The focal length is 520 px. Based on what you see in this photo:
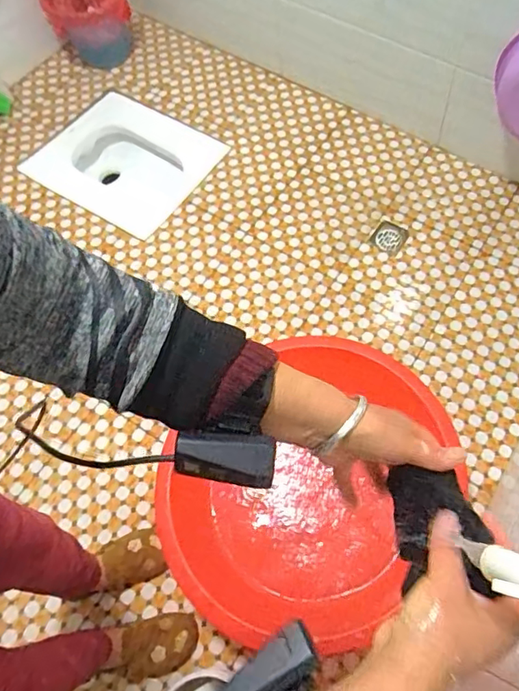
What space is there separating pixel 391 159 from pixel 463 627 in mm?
1488

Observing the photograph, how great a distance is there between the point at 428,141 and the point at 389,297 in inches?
21.59

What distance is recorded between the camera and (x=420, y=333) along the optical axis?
1.30 meters

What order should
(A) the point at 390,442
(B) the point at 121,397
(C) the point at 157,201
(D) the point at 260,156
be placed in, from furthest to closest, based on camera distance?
(C) the point at 157,201 > (D) the point at 260,156 > (A) the point at 390,442 > (B) the point at 121,397

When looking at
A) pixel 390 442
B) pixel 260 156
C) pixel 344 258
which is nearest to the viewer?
pixel 390 442

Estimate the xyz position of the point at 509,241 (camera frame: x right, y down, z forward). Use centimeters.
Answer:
(70.5, -29.5, 136.5)

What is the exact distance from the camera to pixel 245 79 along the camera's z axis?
1.75 m

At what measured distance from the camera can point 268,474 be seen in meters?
0.37

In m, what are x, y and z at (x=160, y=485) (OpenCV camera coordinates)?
(-0.186, 0.271, 1.059)

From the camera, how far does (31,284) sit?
1.043 ft

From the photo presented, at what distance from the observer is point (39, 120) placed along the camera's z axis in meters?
1.78

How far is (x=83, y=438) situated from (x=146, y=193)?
876 millimetres

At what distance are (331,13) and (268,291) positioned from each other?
125.4cm

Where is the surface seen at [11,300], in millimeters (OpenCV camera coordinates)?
(-135, -26, 309)

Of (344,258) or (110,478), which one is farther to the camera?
(344,258)

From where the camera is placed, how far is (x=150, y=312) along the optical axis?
14.26 inches

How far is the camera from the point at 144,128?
175.9 cm

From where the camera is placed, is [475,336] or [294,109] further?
[294,109]

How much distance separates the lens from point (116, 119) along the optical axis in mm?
1791

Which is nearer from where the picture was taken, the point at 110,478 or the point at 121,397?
the point at 121,397

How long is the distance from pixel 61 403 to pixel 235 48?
51.21 inches

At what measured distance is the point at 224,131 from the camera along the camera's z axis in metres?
1.66

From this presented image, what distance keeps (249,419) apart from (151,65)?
6.029 ft
